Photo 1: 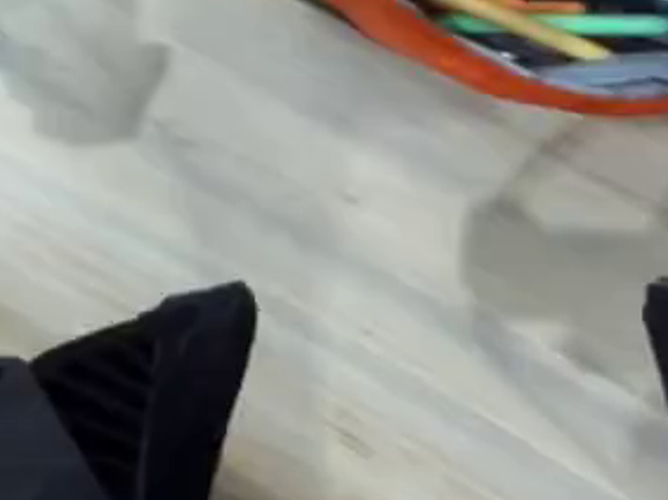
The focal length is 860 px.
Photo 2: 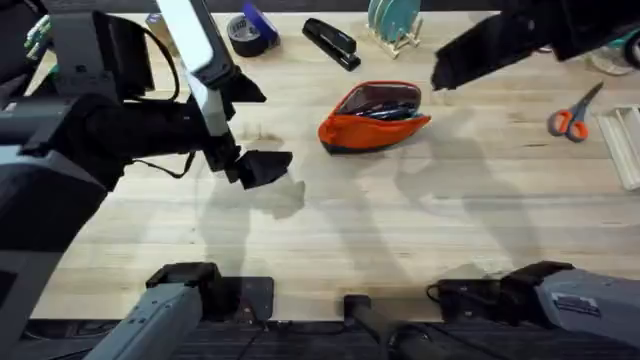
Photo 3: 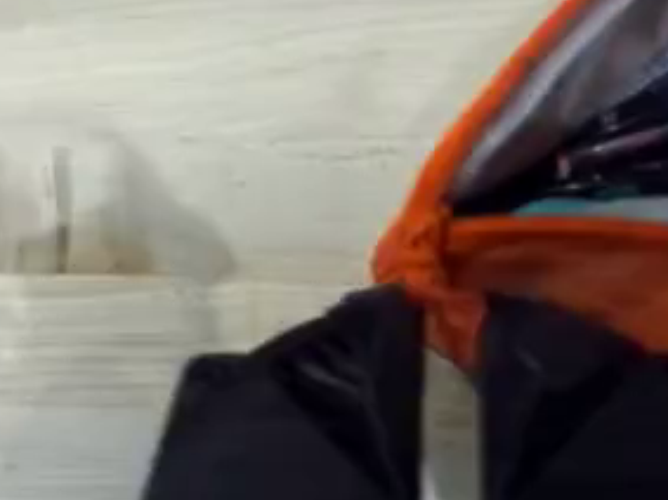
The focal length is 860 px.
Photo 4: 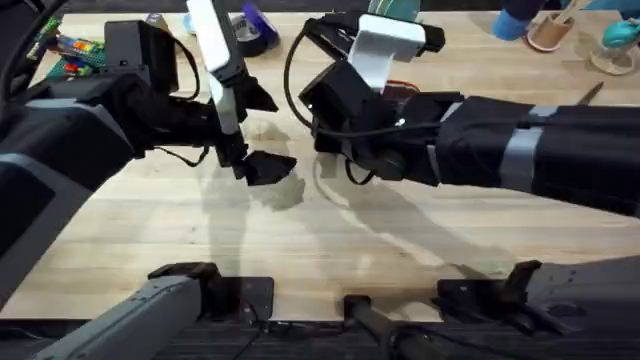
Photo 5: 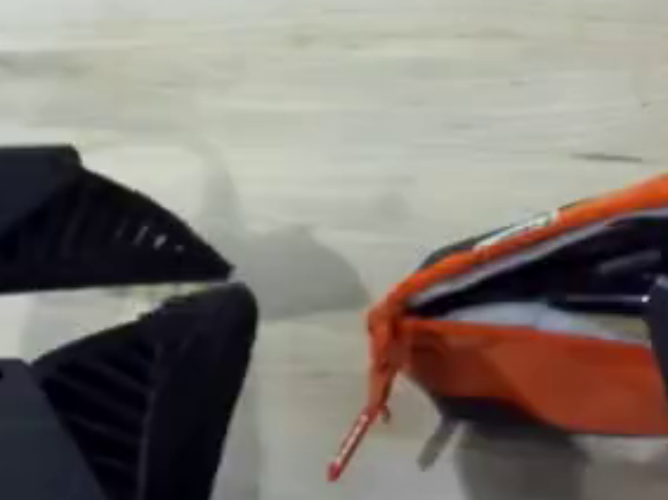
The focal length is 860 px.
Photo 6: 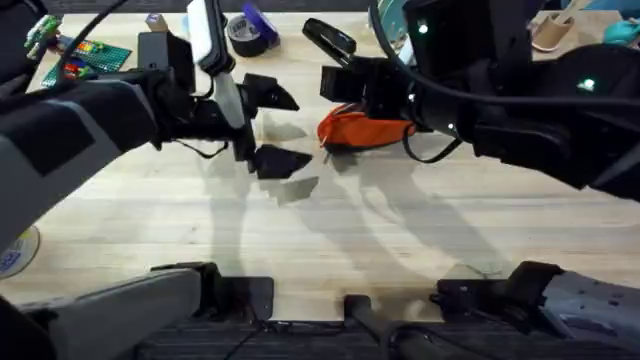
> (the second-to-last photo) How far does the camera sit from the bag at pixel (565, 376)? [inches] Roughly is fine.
around 11 inches
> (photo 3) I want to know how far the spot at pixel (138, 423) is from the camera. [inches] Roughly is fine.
around 12 inches
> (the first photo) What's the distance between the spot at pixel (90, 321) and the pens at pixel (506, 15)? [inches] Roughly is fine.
around 12 inches
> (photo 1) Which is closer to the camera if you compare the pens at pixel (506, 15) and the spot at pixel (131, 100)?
the pens at pixel (506, 15)
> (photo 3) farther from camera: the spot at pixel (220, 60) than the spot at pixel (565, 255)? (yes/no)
yes
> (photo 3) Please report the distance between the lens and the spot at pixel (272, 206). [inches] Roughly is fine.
around 12 inches
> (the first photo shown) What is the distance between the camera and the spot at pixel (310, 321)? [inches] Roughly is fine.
around 20 inches
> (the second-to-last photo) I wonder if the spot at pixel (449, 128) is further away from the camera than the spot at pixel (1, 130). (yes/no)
no
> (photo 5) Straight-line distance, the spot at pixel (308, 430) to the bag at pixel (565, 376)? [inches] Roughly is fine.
around 6 inches
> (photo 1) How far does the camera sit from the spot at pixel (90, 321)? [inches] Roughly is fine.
around 21 inches
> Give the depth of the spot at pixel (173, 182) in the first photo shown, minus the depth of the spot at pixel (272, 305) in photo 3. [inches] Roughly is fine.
9 inches
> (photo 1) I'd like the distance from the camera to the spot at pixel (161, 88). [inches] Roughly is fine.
around 20 inches
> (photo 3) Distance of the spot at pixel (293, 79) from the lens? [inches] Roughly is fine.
around 12 inches
